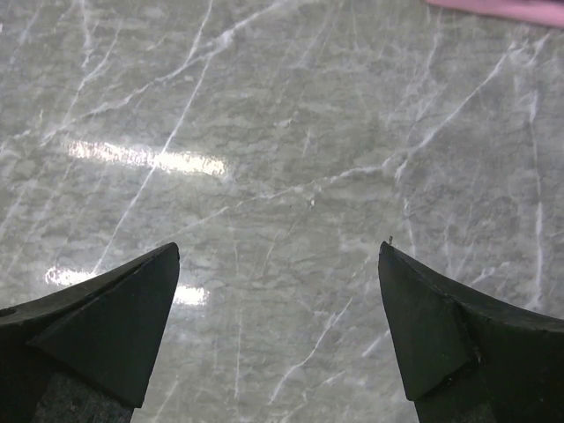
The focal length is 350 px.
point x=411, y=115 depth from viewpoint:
34 cm.
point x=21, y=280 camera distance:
35 cm.
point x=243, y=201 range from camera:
34 cm.
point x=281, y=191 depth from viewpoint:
34 cm.
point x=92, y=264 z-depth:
35 cm.
